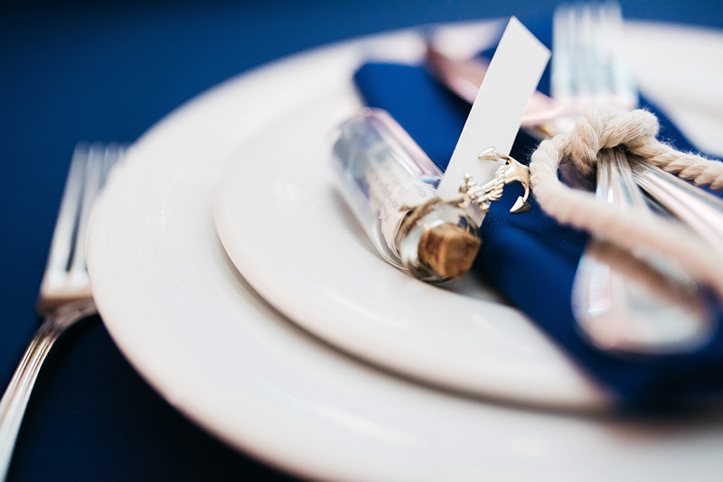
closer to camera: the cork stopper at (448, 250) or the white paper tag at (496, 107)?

Going with the cork stopper.

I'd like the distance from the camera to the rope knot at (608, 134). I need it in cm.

19.6 cm.

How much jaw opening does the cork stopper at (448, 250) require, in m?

It measures about 0.016 m.

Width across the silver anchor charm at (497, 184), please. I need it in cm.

Looks like 2.1 cm.

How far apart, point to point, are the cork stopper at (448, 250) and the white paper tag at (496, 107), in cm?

Close to 5.7 cm.

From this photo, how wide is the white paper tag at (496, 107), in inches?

Close to 0.6 in.

